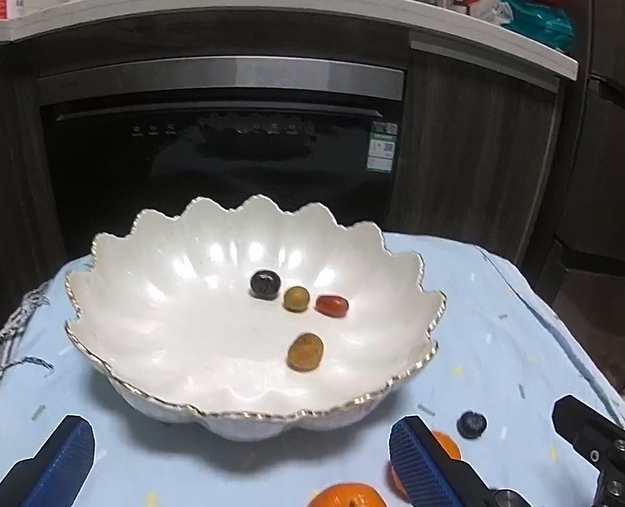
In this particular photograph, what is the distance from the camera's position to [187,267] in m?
0.36

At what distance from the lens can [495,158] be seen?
0.64 m

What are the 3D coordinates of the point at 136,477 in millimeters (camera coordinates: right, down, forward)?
(-101, 132, 185)

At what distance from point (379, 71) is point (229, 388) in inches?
20.02

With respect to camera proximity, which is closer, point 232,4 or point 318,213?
point 318,213

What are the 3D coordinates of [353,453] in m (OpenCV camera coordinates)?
(0.030, 0.127, 0.226)

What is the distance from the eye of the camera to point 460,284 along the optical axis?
42.8 centimetres

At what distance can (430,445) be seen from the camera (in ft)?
0.30

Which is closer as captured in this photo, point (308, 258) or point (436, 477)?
point (436, 477)

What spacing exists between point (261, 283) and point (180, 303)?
0.08 m

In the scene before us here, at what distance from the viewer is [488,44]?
0.51 m

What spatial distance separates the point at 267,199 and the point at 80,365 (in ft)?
0.82

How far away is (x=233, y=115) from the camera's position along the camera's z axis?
56.3 cm

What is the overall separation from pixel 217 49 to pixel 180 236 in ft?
1.06

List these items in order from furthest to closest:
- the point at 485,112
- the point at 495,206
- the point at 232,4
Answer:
the point at 495,206 > the point at 485,112 > the point at 232,4

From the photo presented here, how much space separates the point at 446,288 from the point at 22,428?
42.5 cm

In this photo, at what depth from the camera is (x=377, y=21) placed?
0.52 metres

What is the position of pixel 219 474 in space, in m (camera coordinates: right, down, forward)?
(-0.052, 0.132, 0.199)

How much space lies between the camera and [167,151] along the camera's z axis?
0.57 meters

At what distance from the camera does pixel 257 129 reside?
57.9 cm

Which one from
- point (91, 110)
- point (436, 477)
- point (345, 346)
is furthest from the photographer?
point (91, 110)

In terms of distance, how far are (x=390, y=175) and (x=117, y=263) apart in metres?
0.47

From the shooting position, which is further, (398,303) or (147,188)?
(147,188)
